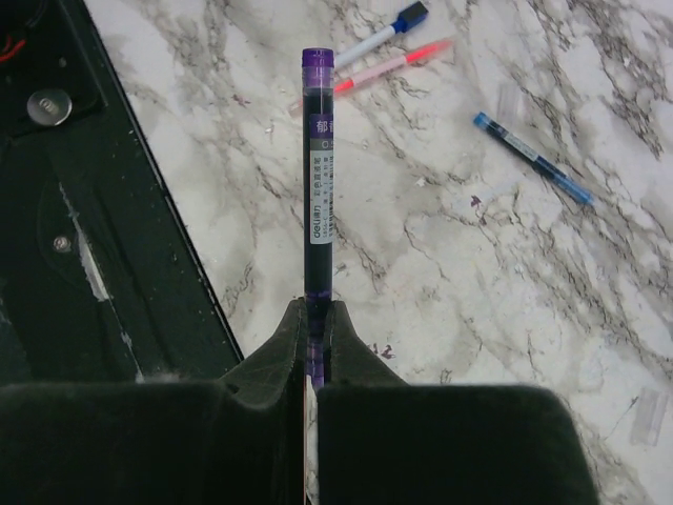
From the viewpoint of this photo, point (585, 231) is 13 in away.
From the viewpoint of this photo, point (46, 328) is 11 in away.
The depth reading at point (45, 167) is 12 in.
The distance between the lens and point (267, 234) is 12 in.
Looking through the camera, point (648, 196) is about 13 in away.
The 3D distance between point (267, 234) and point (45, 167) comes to 7 in.
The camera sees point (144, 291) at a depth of 11 in.
